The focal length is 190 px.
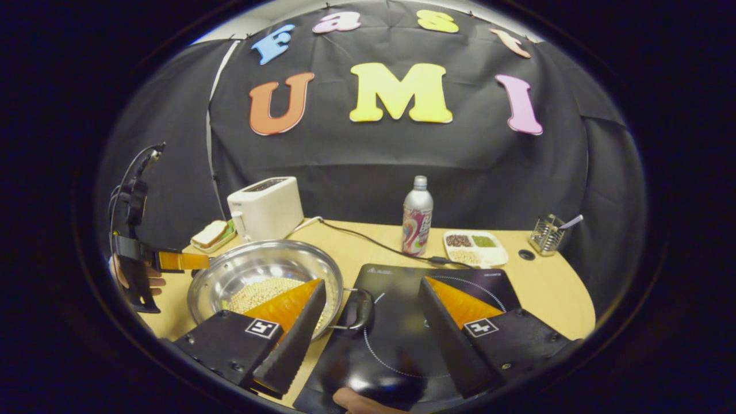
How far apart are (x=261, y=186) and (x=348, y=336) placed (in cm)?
48.6

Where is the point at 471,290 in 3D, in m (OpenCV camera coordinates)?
(0.166, 0.144, 0.240)

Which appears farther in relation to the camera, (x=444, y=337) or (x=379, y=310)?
(x=379, y=310)

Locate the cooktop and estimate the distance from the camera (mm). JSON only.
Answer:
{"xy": [402, 339], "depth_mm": 172}

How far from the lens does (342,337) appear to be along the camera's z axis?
0.177 meters

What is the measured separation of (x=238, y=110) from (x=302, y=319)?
3.151ft

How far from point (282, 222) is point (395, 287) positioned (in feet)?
1.200

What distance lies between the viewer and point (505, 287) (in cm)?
22.5

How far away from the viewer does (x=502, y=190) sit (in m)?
0.565

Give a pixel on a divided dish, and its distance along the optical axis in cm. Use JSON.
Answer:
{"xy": [474, 247], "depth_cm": 41.3}

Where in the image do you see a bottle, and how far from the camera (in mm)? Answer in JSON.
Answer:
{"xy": [417, 215], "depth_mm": 384}

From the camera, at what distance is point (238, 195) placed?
0.381 meters

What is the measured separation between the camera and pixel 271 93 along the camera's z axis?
0.542 m

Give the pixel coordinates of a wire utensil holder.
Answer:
(546,234)

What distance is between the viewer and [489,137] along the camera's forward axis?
0.507 meters

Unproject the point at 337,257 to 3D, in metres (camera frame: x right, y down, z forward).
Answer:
(-0.074, 0.124, 0.426)

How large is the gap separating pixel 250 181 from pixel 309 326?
0.828 m

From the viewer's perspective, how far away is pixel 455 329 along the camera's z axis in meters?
0.069

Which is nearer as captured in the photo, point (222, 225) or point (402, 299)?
point (402, 299)

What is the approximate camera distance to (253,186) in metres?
0.472

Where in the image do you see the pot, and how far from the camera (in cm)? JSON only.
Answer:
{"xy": [259, 248], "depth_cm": 31.7}

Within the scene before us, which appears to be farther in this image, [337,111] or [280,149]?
[280,149]
